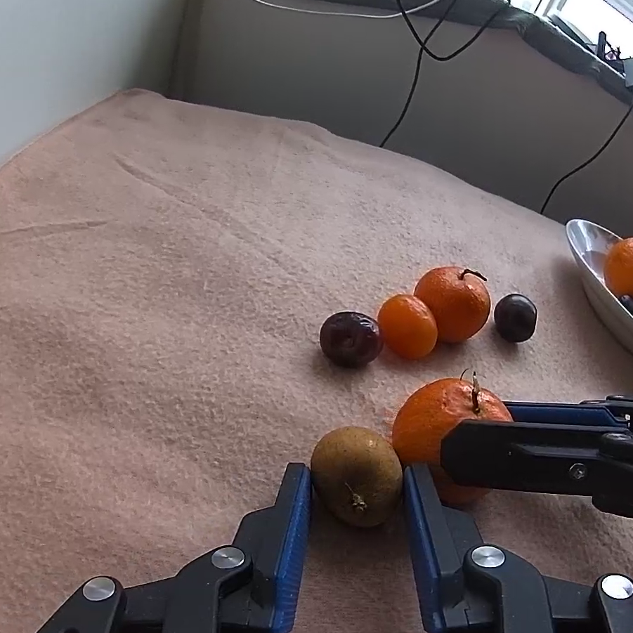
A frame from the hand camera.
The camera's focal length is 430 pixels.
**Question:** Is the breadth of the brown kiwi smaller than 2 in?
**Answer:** Yes.

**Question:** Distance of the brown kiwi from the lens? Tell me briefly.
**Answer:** Approximately 4.5 in.

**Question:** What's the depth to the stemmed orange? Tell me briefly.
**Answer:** About 5.0 in from the camera.

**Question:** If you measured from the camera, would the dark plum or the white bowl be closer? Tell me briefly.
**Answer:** The dark plum.

